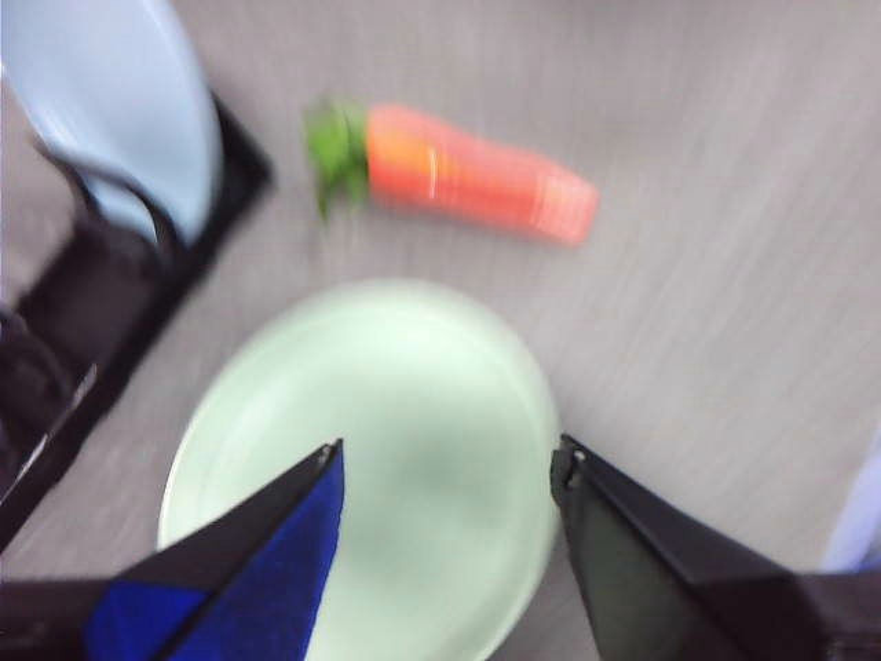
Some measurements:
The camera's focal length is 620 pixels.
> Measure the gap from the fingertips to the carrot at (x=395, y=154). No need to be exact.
27 cm
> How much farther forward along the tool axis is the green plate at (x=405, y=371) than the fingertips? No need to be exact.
21 cm
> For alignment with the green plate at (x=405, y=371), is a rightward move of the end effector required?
No
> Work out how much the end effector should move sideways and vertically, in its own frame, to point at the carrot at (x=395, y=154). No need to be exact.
Left 3 cm / up 4 cm
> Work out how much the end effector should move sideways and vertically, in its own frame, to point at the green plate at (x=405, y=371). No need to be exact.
Left 3 cm / down 7 cm
